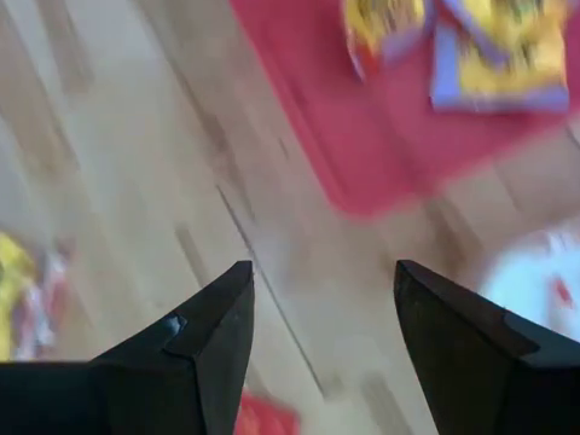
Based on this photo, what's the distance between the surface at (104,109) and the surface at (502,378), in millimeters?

317 mm.

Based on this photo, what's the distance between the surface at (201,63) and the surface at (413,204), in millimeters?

187 mm.

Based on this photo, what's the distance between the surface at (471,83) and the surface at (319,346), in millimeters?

204 mm.

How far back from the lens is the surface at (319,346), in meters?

0.272 m.

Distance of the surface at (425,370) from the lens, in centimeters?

9.1 cm.

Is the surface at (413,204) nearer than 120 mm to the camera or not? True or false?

False.

